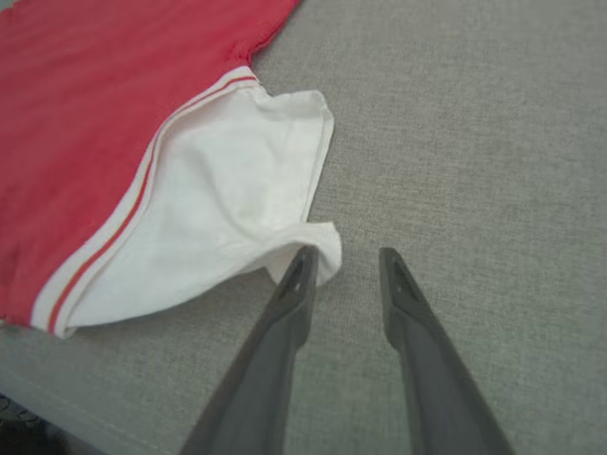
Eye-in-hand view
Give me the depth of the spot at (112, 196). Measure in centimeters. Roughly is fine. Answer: 18
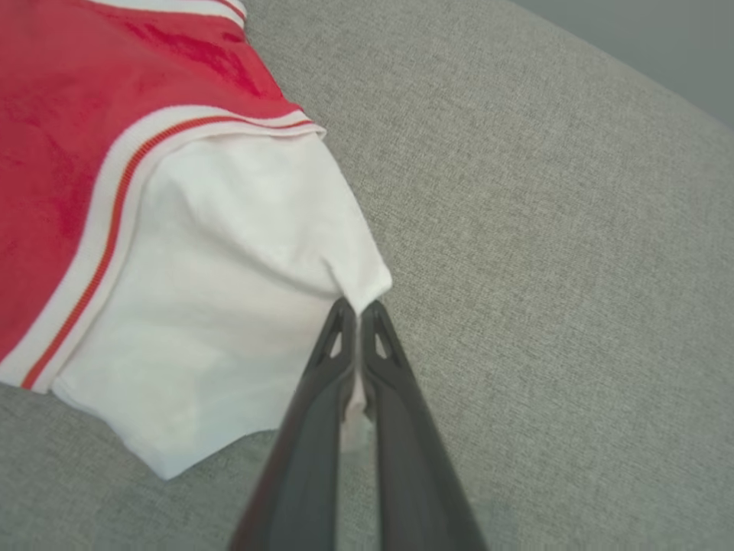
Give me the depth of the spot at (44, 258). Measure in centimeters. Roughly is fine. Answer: 12
